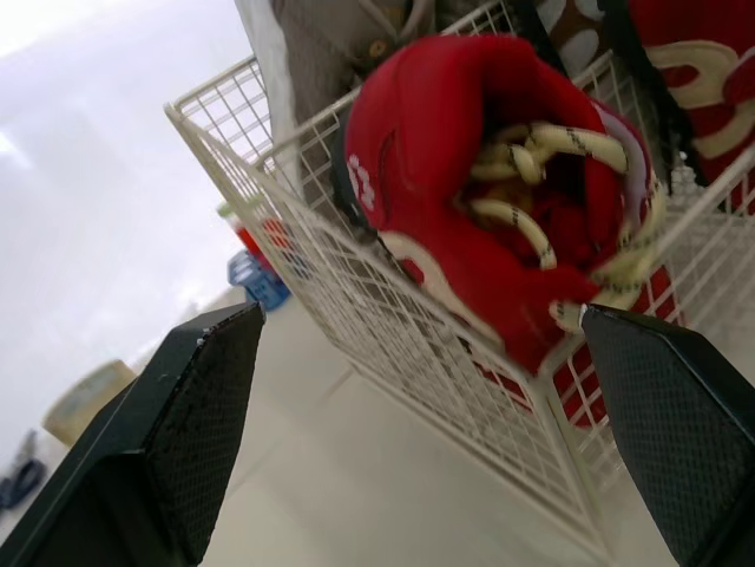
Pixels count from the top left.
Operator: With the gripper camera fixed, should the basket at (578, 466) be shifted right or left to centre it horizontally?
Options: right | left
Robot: left
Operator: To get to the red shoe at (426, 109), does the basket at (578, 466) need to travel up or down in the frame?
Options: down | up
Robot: up
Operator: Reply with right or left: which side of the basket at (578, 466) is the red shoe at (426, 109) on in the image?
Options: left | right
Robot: left
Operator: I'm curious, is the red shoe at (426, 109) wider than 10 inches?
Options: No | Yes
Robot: No
